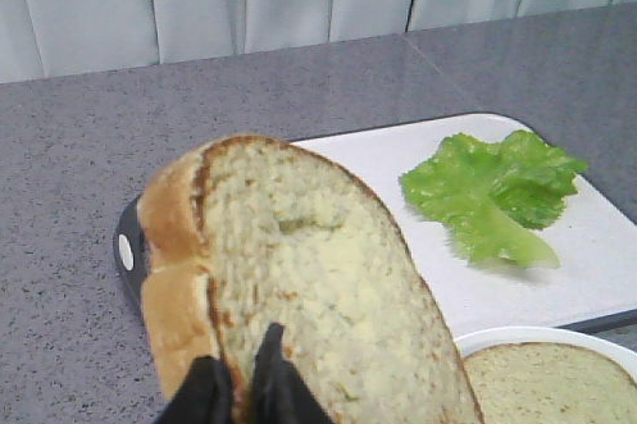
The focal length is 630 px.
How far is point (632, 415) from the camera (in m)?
0.315
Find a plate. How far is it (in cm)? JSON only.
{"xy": [469, 343], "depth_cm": 35.4}
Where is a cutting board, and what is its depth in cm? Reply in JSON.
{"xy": [603, 286], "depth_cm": 41.0}
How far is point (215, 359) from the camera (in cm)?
12.1
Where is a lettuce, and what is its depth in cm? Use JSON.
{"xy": [495, 192], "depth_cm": 45.7}
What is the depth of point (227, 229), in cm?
14.0
